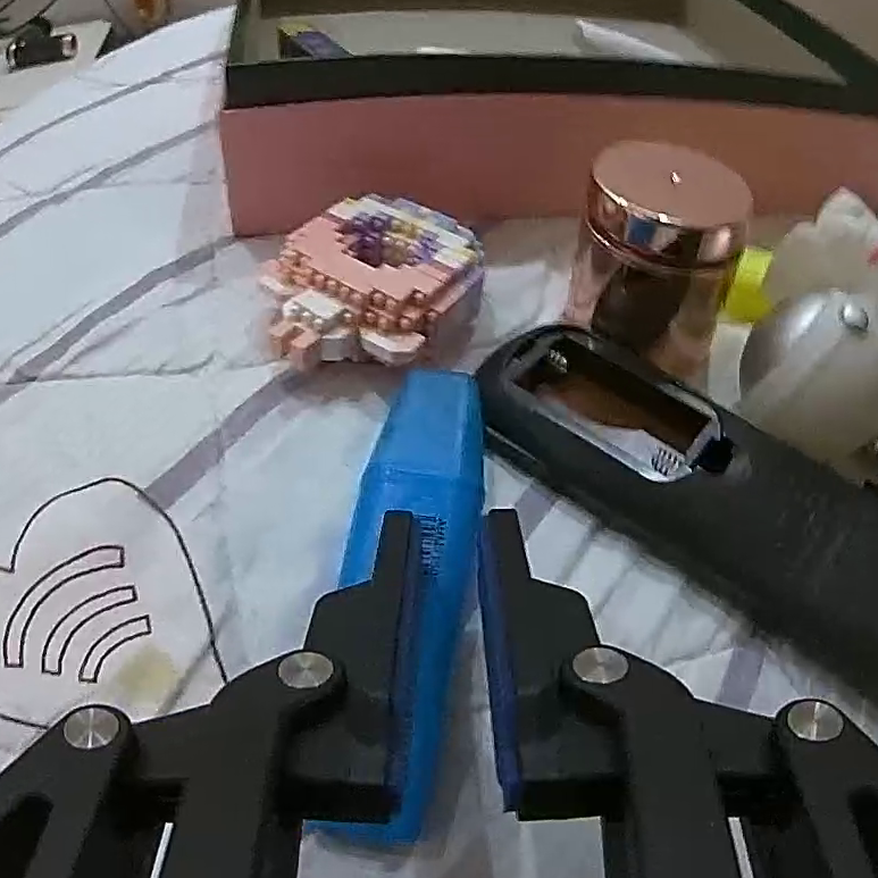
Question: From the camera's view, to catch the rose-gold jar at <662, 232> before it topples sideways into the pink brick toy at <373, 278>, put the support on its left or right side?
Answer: left

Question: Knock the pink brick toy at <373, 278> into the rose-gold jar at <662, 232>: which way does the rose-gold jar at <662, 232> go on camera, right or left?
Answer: right

